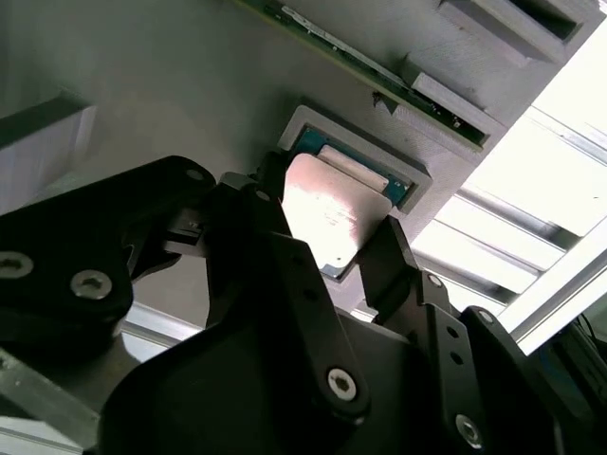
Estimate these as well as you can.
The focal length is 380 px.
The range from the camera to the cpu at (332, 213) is 15 cm.
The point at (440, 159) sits 15 cm from the camera.
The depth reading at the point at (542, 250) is 18 cm.
